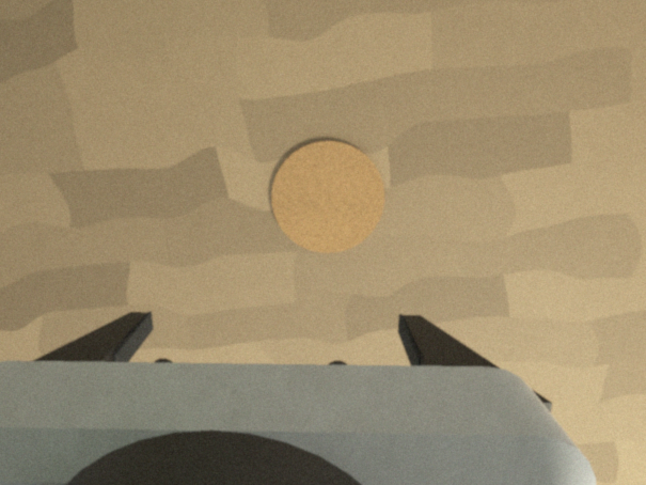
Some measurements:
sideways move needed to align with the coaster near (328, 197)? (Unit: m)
0.024 m to the right, roughly.
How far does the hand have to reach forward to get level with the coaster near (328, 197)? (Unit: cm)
24.8 cm ahead.
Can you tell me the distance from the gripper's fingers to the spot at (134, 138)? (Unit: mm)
Estimated at 294 mm.
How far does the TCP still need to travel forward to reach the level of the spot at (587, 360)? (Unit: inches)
Around 9.8 in forward.
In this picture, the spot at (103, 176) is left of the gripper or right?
Left, no doubt.
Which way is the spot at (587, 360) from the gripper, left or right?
right
